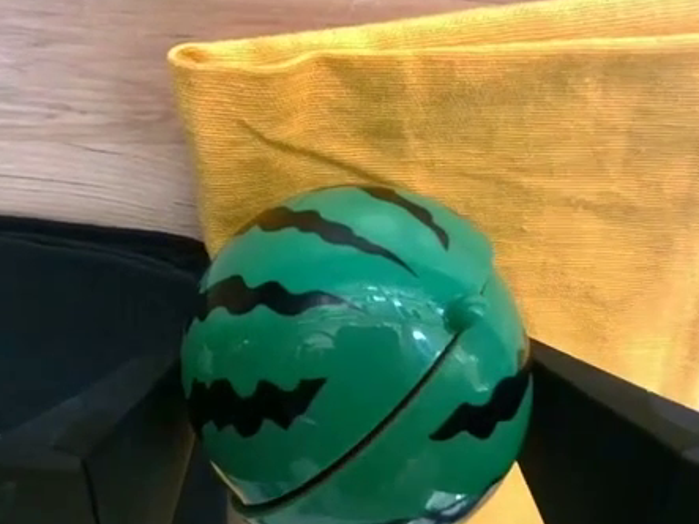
Query: distance camera the green striped watermelon toy near (352, 359)
Result: about 0.065m
Query: distance camera the yellow cloth near (546, 153)
Result: about 0.107m
Query: distance camera the surface at (141, 207)
Result: about 0.115m
Query: distance camera the surface at (48, 426)
Result: about 0.063m
Query: distance camera the surface at (642, 108)
Result: about 0.103m
